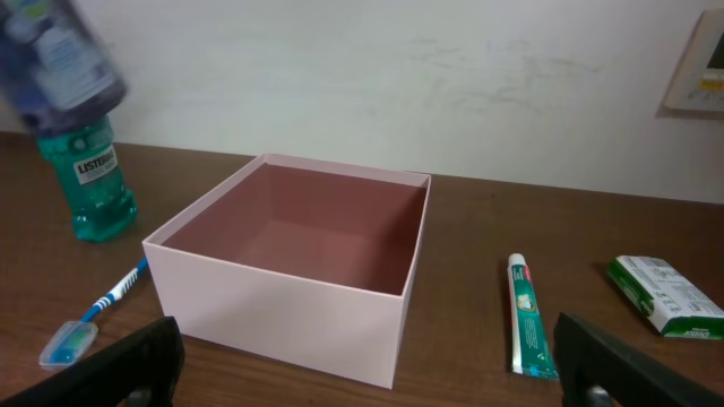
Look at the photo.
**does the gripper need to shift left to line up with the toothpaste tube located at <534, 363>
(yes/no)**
no

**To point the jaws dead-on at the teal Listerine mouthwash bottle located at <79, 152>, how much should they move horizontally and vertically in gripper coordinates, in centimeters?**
28.7 to the left, 3.6 down

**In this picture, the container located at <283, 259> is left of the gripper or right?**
left

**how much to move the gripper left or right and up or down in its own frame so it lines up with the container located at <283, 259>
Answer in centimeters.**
8.4 to the left, 15.2 down

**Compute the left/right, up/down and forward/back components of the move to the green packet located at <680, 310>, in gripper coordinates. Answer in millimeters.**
278 to the right, 145 down, 178 forward

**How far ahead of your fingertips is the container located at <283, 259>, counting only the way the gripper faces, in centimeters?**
26.7

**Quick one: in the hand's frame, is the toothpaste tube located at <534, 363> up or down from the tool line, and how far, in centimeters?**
16.1 down

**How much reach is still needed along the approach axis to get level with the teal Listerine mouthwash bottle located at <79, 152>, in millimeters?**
285

